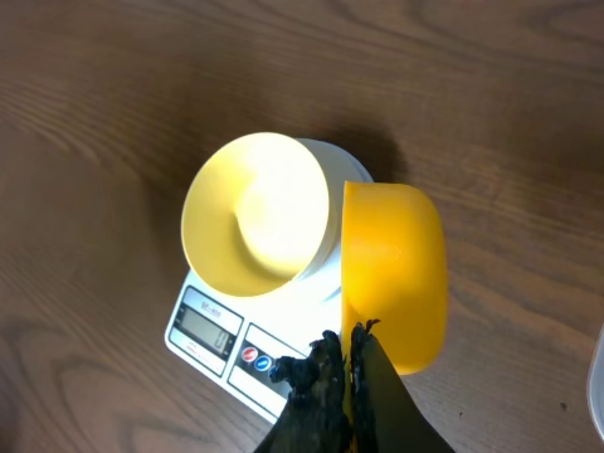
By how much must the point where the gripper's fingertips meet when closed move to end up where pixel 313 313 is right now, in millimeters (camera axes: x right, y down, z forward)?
(2, 33, 222)

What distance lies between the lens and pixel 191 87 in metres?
0.463

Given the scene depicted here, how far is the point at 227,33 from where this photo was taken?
1.504 feet

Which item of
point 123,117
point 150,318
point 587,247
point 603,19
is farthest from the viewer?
point 123,117

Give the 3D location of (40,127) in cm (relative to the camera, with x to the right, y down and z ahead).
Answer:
(-34.1, -13.0, 56.0)

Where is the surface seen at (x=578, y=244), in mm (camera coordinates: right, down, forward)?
(194, 13, 270)

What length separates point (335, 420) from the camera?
65 mm

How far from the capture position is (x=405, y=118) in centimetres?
34.6

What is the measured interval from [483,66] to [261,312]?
276mm

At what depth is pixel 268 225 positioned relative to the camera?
330mm

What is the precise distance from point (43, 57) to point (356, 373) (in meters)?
0.690

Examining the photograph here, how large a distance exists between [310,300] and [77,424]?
29.0cm

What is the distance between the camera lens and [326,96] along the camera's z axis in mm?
385

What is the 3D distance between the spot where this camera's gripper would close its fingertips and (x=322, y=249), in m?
0.174

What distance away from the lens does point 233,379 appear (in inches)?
13.50

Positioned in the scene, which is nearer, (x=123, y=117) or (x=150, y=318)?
(x=150, y=318)

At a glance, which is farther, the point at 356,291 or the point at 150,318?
the point at 150,318

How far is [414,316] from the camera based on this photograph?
0.110m

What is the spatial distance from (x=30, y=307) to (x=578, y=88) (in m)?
0.589

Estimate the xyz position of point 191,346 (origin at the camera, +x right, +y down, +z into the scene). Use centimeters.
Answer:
(-9.6, 10.5, 36.6)

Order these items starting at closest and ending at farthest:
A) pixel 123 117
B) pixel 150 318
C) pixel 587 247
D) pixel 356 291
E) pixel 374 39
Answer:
pixel 356 291 < pixel 587 247 < pixel 374 39 < pixel 150 318 < pixel 123 117

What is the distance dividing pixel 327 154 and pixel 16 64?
1.812 feet

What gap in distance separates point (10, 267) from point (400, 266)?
55.9 cm

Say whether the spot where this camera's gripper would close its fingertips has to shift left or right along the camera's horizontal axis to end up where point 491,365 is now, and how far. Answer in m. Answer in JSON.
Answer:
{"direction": "right", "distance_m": 0.126}

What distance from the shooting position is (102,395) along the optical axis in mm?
418

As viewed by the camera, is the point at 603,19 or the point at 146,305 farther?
the point at 146,305

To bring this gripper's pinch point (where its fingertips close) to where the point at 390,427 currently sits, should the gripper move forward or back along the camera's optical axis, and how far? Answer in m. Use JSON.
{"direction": "back", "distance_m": 0.035}
